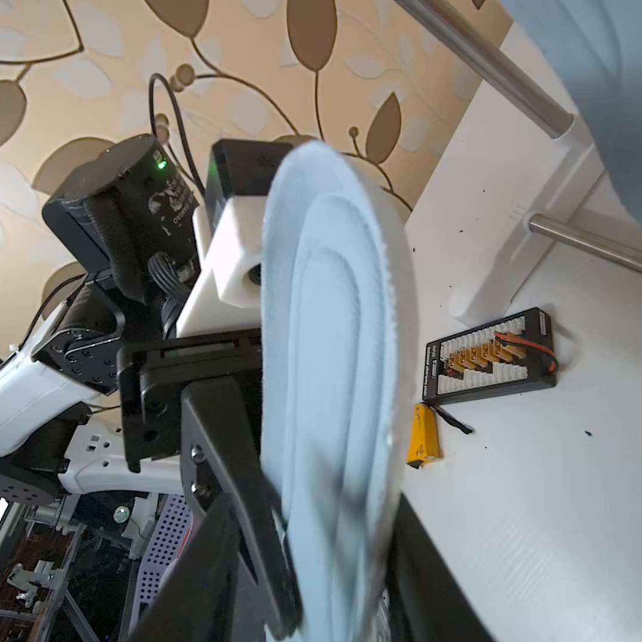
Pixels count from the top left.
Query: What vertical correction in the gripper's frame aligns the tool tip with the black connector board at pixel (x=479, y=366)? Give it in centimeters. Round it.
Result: down by 15 cm
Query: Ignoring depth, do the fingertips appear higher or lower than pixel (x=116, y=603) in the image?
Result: higher
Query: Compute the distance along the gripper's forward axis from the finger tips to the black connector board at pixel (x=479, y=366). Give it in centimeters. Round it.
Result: 27 cm
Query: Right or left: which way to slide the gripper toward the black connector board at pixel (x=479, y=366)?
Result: right
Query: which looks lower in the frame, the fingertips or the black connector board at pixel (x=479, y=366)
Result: the fingertips
